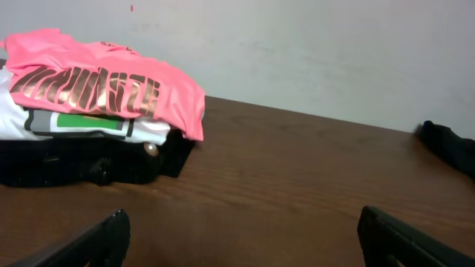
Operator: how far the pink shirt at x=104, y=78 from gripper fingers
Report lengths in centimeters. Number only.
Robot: 28.3
